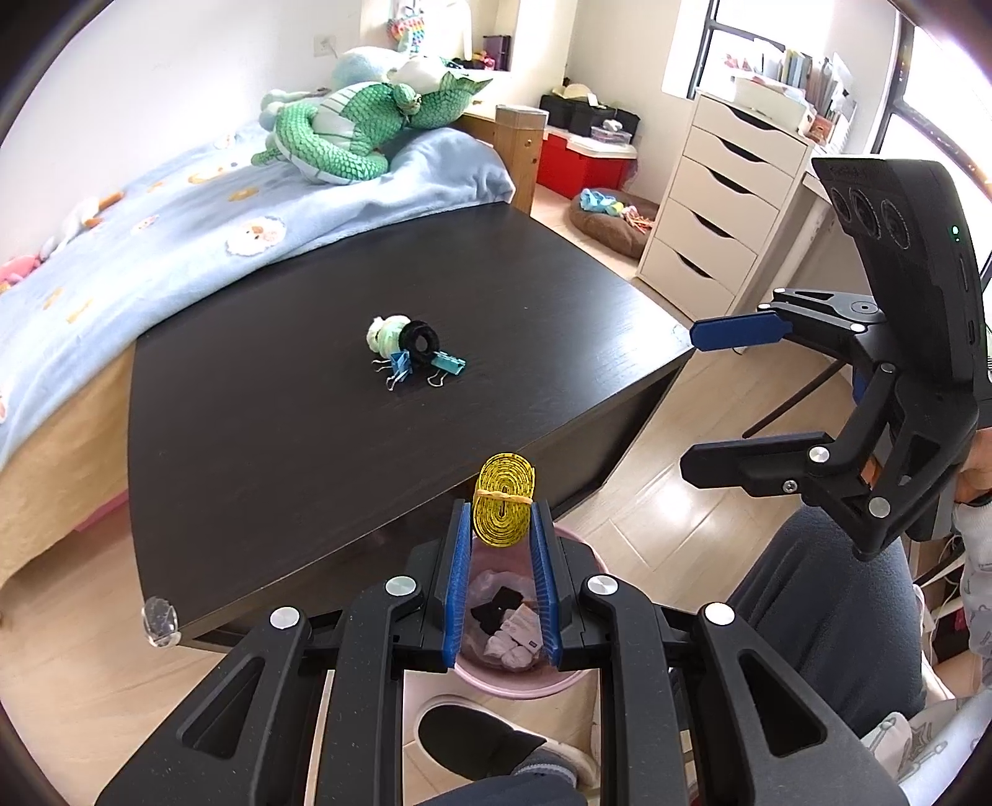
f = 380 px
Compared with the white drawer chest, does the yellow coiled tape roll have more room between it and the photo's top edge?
yes
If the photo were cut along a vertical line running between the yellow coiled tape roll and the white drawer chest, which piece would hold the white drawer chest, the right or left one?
right
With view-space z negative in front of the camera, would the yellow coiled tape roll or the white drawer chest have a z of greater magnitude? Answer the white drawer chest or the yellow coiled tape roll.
the white drawer chest
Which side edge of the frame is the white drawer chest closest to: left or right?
right
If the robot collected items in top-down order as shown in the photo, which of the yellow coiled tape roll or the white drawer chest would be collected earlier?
the white drawer chest
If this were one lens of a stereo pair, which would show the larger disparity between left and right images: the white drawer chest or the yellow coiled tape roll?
the yellow coiled tape roll
